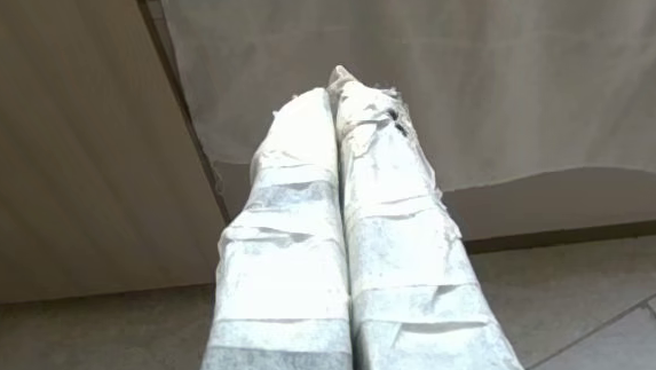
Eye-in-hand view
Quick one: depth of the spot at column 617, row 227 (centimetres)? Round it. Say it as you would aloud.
Seventy-four centimetres.

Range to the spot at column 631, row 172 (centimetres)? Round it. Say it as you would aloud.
Sixty-three centimetres.

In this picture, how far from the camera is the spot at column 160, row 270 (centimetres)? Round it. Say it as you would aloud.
Sixty-nine centimetres.

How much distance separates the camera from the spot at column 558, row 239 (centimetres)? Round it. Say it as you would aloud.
Seventy-five centimetres.

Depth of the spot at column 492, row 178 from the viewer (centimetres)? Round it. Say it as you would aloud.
Fifty-five centimetres.

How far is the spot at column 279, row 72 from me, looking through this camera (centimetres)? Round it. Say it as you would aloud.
Forty-seven centimetres.

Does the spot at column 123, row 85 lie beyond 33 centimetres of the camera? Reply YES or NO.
YES.

